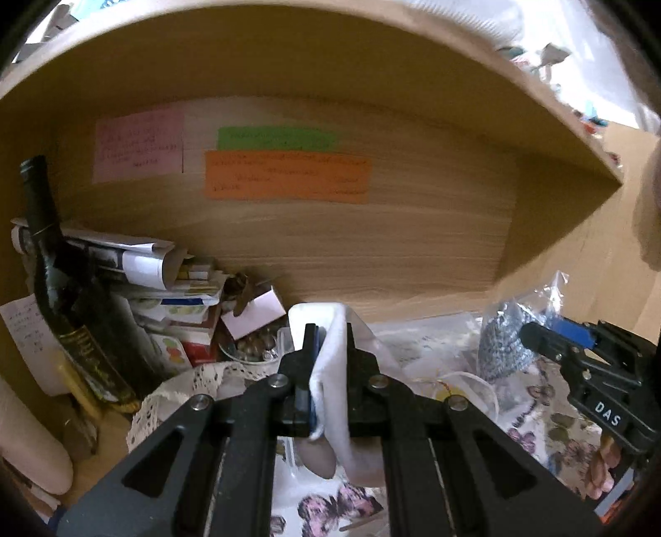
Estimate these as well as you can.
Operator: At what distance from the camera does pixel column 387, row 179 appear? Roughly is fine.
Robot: approx. 0.32 m
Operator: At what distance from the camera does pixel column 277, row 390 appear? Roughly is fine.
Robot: approx. 0.08 m
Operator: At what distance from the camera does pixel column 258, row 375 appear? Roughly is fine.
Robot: approx. 0.27 m
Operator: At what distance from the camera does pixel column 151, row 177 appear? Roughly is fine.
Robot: approx. 0.24 m
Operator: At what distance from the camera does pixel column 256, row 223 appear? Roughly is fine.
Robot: approx. 0.31 m
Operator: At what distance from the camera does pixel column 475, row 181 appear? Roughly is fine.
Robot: approx. 0.35 m
